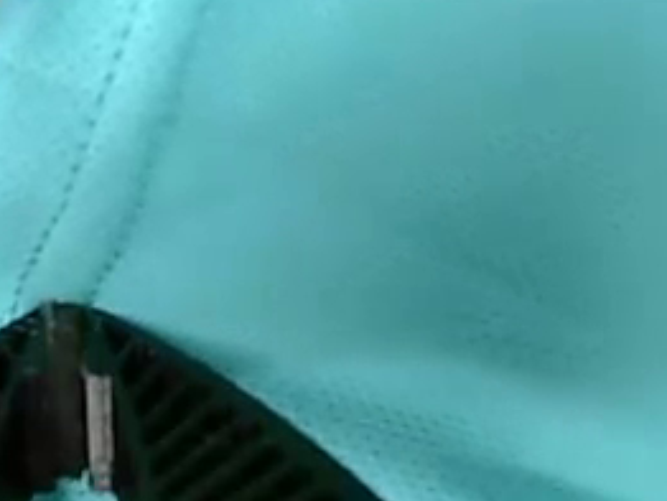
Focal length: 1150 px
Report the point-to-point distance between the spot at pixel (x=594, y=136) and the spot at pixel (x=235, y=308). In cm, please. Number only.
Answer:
4.0
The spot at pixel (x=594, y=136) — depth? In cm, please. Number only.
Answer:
11.9
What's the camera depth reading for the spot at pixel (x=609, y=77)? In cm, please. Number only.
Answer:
11.6
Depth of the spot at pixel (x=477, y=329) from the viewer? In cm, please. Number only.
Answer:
12.9
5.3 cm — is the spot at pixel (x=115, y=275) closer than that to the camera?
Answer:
no
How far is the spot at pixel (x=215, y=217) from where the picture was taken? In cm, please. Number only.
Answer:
11.9
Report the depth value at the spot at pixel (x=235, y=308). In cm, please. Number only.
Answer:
12.5
